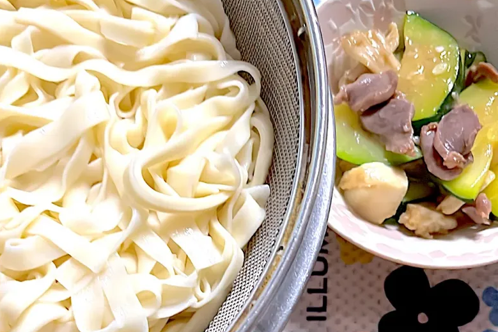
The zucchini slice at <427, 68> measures 0.9 in across.
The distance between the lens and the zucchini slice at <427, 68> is 15.7 in.
